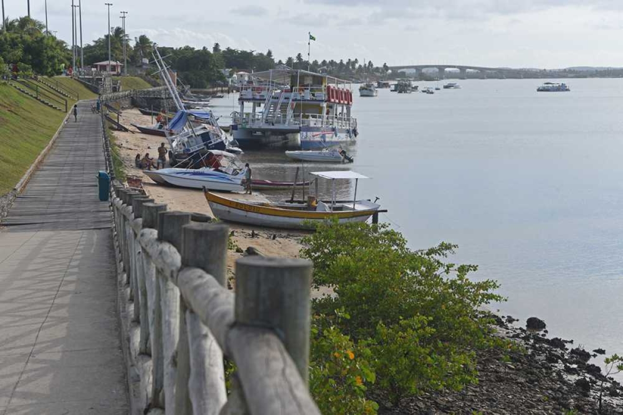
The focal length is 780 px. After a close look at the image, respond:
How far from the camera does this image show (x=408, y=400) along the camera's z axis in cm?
1197

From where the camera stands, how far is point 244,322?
221 centimetres

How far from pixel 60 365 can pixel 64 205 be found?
51.4 ft

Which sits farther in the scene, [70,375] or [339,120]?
[339,120]

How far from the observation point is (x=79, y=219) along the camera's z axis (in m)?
18.9

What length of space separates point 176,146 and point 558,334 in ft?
109

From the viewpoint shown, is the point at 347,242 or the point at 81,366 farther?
the point at 347,242

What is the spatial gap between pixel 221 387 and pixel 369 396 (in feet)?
28.7

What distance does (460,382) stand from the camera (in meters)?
10.9

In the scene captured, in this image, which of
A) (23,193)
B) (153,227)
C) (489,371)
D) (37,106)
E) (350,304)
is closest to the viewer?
(153,227)

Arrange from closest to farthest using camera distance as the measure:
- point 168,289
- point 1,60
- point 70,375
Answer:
point 168,289, point 70,375, point 1,60

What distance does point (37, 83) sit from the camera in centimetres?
7106

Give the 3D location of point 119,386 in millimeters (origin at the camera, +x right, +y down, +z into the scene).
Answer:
(-1516, 1413, 6199)

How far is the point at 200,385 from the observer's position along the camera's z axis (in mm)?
3074

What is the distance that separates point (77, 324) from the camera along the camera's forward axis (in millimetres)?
8102

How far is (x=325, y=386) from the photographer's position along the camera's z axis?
7801 mm

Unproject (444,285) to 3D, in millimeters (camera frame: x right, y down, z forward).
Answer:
(2164, 1266, 12797)

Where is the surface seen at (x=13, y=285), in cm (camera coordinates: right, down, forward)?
(-393, 102, 1034)

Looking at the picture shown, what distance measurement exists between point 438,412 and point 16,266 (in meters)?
6.77

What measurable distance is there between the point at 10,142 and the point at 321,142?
3228 centimetres

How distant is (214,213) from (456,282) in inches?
727

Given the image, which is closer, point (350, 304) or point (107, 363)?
point (107, 363)

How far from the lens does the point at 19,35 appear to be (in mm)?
73562
